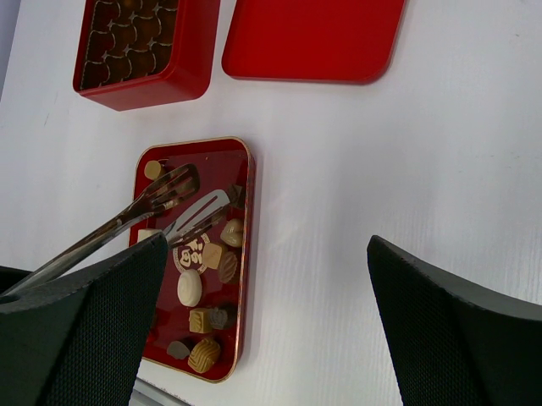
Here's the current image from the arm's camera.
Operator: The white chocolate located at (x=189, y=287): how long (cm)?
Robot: 3.8 centimeters
